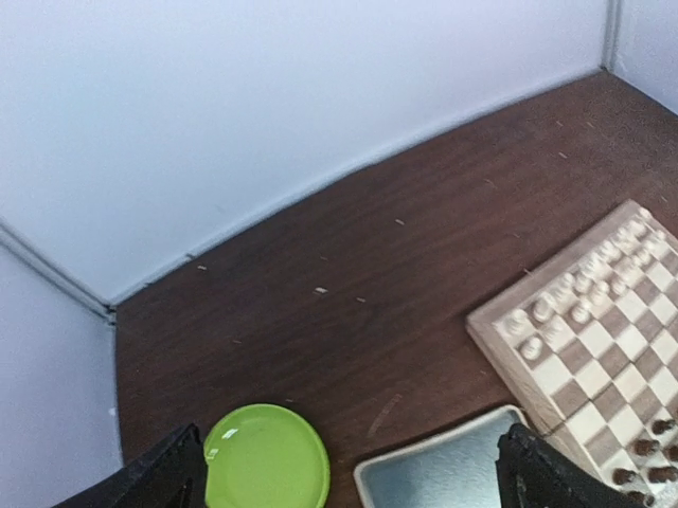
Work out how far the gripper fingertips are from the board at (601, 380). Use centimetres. The separation between the fingertips and the board at (601, 380) measures 30.2 centimetres.
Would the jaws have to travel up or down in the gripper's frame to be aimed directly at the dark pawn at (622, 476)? In the tool frame, the vertical direction toward the dark pawn at (622, 476) is down.
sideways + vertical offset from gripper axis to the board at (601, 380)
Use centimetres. To center the board at (601, 380) on the tool axis, the gripper moves 23.7 centimetres right and 12.5 centimetres down.
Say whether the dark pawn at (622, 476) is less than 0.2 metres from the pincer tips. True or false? false
